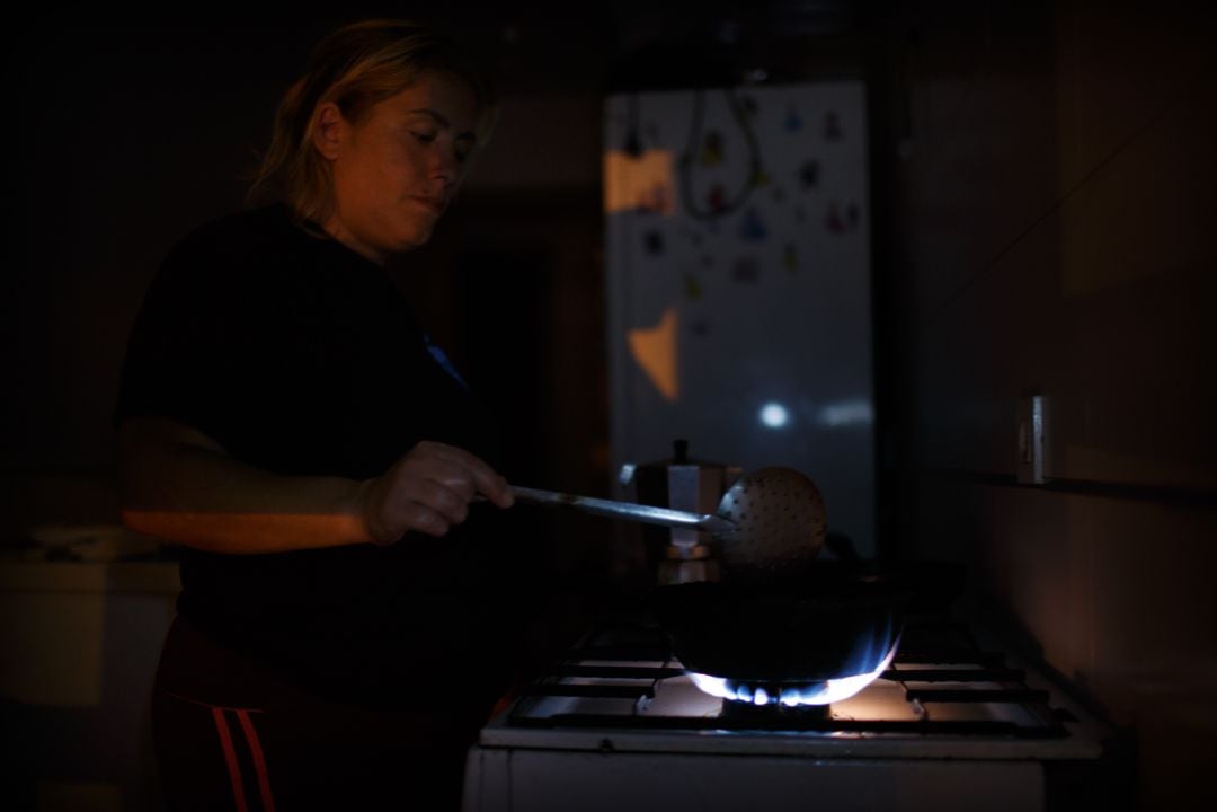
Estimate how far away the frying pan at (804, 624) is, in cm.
71.2
